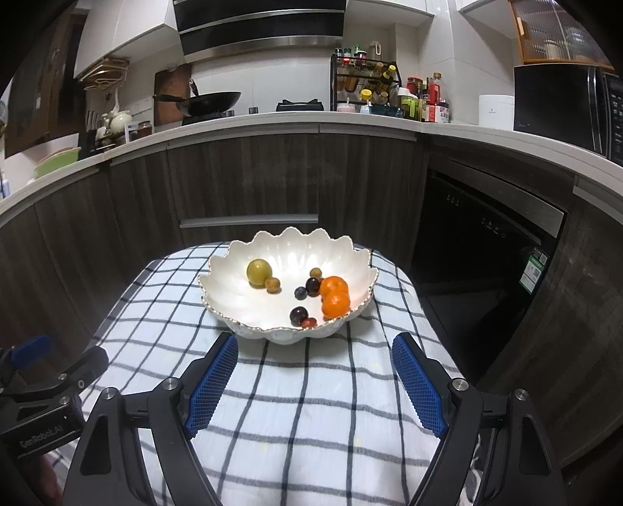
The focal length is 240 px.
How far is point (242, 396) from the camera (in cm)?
25.2
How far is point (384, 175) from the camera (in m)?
0.811
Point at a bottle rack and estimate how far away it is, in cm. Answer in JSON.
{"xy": [358, 69], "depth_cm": 84.5}
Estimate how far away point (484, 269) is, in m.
0.494
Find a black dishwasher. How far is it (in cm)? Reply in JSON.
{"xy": [487, 238], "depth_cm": 47.2}
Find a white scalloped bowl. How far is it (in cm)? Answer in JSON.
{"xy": [254, 313], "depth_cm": 37.1}
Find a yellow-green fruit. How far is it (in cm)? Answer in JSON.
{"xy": [258, 271], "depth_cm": 41.2}
